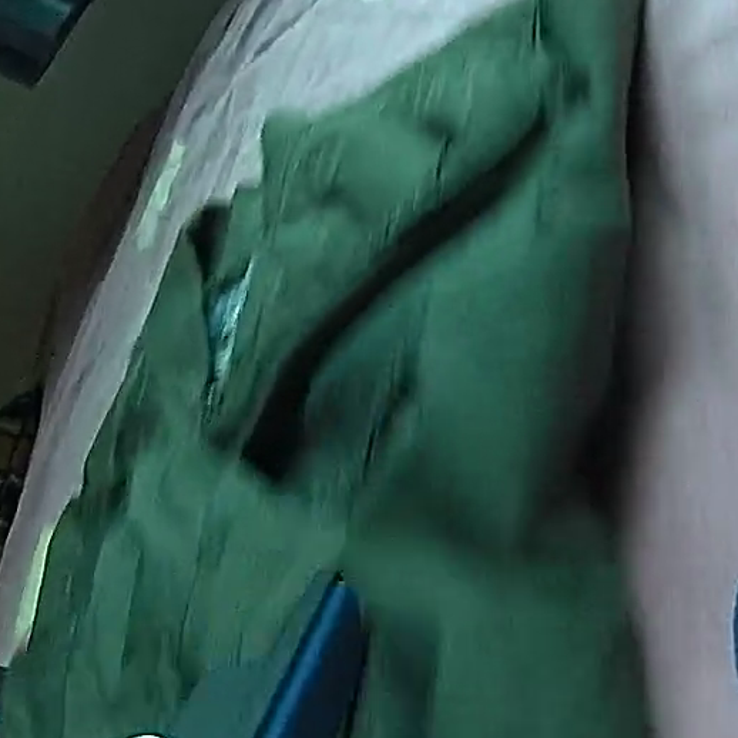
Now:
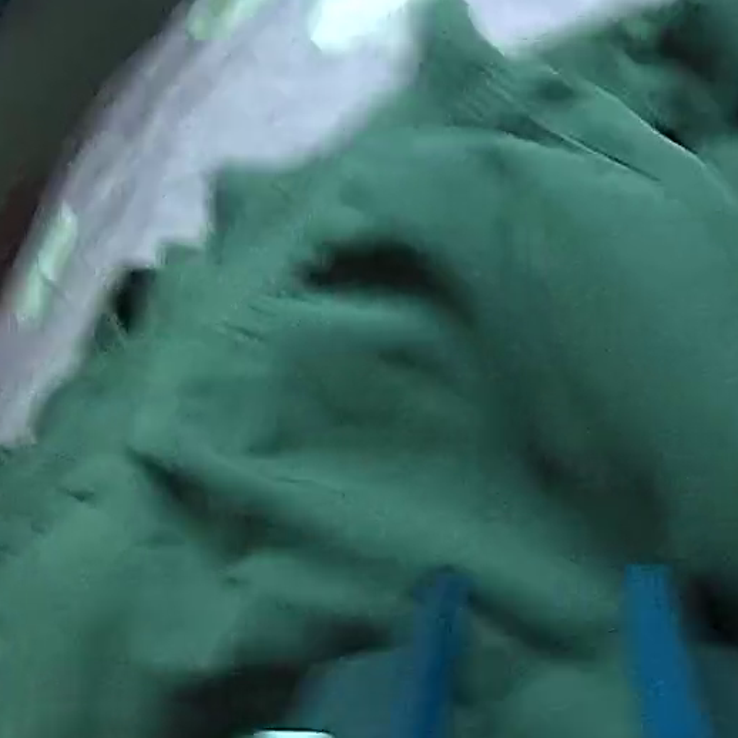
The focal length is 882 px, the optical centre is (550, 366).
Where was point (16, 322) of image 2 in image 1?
[137, 244]
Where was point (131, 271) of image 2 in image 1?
[209, 209]
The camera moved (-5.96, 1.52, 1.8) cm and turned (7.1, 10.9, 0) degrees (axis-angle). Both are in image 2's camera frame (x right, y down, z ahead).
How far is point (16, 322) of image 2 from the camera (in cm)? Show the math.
Match in image 1: (137, 244)
Lens distortion: too large to triangulate
Depth ~ 58.1 cm
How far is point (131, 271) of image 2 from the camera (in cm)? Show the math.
Match in image 1: (209, 209)
Lens distortion: too large to triangulate
Depth ~ 36.0 cm
